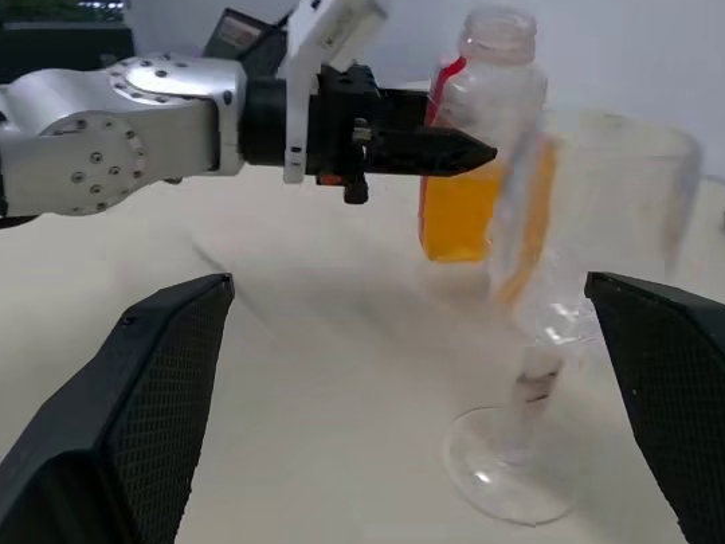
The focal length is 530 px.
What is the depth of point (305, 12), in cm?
27.8
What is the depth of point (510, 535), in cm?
23.5
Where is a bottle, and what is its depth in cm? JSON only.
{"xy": [488, 94], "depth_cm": 31.0}
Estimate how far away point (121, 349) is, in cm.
6.8
